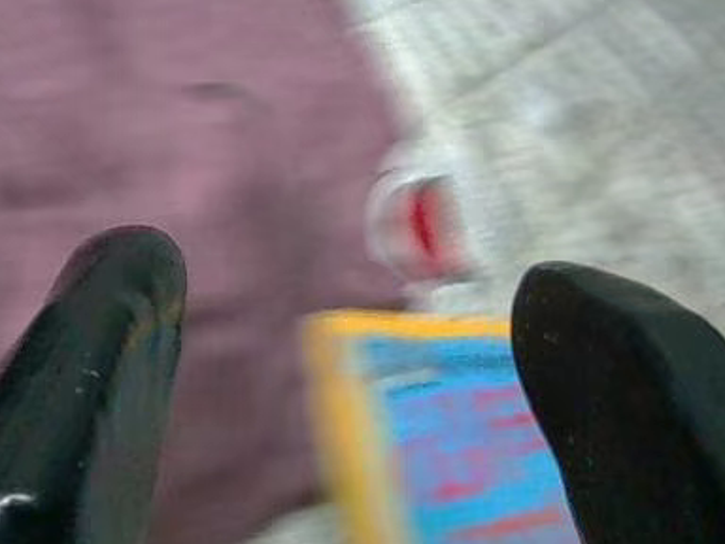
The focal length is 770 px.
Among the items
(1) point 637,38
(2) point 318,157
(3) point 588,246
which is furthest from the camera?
(1) point 637,38

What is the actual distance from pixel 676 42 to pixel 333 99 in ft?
1.17

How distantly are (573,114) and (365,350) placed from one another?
0.884 ft

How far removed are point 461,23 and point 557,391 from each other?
18.08 inches

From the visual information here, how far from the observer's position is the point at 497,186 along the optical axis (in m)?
0.39

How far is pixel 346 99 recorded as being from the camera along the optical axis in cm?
35.5

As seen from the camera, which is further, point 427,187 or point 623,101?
point 623,101

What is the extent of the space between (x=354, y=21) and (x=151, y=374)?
0.36 meters

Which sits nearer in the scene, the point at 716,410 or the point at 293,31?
the point at 716,410

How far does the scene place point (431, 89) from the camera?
44.1cm

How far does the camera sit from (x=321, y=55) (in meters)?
0.38

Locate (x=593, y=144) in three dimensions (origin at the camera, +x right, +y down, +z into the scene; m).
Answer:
(0.131, -0.073, 0.445)

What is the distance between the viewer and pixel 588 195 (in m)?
0.40

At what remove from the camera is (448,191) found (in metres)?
0.37

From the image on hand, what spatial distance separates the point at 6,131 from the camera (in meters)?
0.28

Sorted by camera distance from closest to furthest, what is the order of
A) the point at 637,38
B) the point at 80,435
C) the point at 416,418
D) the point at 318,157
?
the point at 80,435
the point at 416,418
the point at 318,157
the point at 637,38

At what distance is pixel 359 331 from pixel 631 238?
0.18 m

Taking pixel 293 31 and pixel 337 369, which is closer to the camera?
pixel 337 369

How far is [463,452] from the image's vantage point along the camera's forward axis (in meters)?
0.24

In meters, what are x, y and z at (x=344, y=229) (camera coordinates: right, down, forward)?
(-0.008, -0.016, 0.291)

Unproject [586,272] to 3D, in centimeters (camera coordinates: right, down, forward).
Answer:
(2.7, 0.0, 9.4)

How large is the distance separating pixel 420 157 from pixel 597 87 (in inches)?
8.32

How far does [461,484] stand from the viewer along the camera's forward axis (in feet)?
0.77
